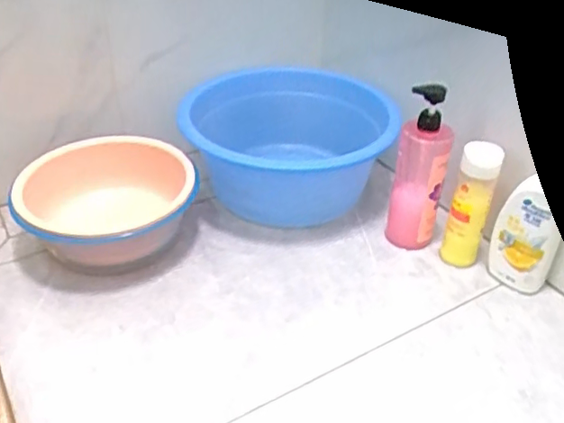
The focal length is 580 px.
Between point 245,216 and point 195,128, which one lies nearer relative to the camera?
point 245,216

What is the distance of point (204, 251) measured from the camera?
0.97 metres

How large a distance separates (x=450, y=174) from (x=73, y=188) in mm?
637

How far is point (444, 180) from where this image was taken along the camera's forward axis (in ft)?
2.97

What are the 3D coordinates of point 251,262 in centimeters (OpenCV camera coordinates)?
(-4.9, 8.3, 94.9)

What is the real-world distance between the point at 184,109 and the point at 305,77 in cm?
24.0

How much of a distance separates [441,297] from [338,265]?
16.8 cm

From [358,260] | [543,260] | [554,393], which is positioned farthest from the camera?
[358,260]

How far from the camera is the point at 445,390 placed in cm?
76.1

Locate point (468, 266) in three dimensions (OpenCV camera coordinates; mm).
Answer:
(304, 90, 951)

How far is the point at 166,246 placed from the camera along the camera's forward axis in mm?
968

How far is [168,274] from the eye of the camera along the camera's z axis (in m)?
0.92

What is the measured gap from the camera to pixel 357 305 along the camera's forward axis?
0.88m

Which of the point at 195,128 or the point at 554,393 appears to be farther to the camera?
the point at 195,128

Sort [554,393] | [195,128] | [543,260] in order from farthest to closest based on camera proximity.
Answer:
[195,128]
[543,260]
[554,393]

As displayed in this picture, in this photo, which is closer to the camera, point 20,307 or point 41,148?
point 20,307

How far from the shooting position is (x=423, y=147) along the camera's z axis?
0.90 meters

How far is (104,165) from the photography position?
104.1cm

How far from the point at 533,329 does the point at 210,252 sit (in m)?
0.51

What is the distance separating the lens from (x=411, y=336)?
32.60 inches

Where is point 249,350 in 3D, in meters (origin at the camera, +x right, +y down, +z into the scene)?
(-0.046, 0.195, 0.817)

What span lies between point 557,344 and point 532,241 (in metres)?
0.15

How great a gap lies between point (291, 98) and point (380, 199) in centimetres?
26.4
